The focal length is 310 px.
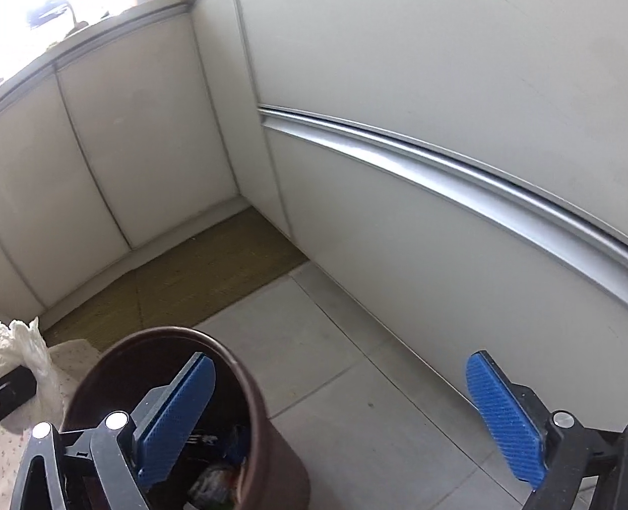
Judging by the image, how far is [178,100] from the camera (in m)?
0.735

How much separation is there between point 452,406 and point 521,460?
1.512ft

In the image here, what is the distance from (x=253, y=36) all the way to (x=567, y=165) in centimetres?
46.7

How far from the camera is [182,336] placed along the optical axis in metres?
0.298

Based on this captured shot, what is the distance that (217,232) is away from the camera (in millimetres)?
983

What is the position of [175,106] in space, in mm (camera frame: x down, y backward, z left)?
(-414, -739, 394)

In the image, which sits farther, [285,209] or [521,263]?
[285,209]

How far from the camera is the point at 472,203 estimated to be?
0.221 meters

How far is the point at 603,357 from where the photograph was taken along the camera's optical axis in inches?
5.74

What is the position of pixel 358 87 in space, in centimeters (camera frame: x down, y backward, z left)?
(-16.6, -27.2, -4.0)

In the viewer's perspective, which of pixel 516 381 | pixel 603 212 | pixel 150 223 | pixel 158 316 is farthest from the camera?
pixel 150 223

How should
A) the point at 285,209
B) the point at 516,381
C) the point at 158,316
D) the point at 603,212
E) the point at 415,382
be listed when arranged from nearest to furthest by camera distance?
the point at 603,212 < the point at 516,381 < the point at 415,382 < the point at 285,209 < the point at 158,316

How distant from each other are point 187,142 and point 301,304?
571 millimetres

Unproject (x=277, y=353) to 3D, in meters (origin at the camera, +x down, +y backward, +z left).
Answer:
(0.194, -0.595, 0.075)

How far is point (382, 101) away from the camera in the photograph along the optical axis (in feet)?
0.838

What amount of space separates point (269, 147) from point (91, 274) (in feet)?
2.385

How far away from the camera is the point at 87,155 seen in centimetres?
65.8

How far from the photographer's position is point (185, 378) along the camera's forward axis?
0.089 m

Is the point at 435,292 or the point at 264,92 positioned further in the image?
the point at 264,92

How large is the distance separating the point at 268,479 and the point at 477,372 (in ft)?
0.612

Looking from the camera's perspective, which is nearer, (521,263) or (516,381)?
(521,263)

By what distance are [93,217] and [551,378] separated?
1047mm

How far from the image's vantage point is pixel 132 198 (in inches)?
31.33
